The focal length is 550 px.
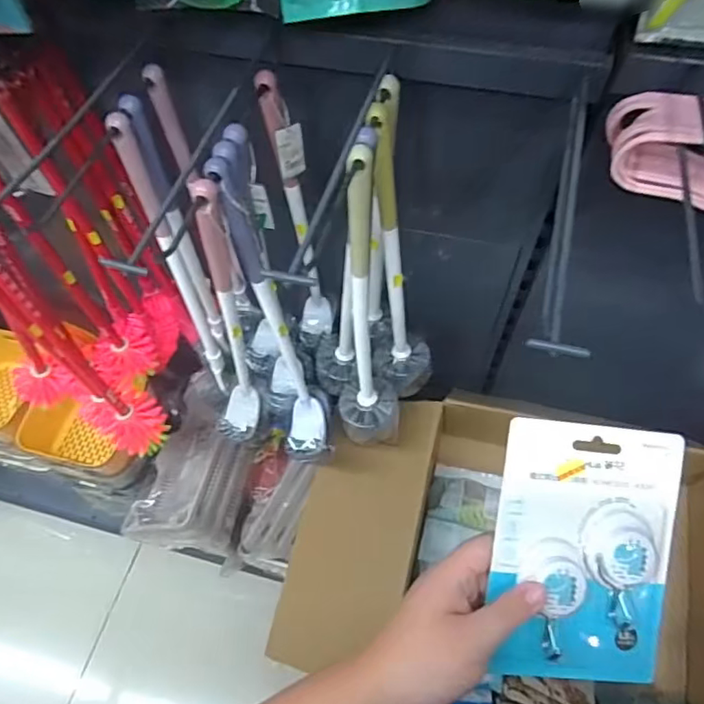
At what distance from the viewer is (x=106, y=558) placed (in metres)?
1.847

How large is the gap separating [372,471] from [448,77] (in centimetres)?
59.2

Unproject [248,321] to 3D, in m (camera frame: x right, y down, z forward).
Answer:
(-0.176, -0.052, 0.925)

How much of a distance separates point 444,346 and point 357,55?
1.836 feet

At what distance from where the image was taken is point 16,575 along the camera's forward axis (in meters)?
1.650

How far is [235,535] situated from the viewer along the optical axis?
1.119 metres

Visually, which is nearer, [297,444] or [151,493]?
[297,444]

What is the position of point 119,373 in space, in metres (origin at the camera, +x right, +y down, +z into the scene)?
(-0.376, 0.035, 0.885)

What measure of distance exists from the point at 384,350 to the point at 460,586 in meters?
0.523

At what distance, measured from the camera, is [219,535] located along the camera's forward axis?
104.5 centimetres

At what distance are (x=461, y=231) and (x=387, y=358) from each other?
0.775 feet

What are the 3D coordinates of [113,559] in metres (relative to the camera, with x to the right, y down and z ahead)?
(-0.811, 0.706, 1.857)

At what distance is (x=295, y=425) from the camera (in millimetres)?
833

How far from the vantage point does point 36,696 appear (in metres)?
1.625

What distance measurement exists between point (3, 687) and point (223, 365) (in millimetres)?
1408

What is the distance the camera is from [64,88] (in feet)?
2.128

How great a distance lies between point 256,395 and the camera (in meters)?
0.842

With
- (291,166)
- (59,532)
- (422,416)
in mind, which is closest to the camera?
(291,166)

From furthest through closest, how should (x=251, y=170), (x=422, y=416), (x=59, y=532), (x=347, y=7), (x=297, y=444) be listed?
(x=59, y=532)
(x=422, y=416)
(x=297, y=444)
(x=251, y=170)
(x=347, y=7)

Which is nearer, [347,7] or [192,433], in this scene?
[347,7]

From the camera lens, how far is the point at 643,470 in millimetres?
386

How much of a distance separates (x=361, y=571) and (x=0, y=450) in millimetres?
856

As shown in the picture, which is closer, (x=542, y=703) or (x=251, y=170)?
(x=251, y=170)
